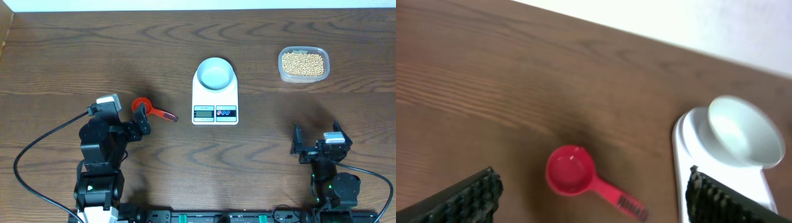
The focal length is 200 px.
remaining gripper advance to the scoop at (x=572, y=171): 0.145 m
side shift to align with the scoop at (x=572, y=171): left 0.033 m
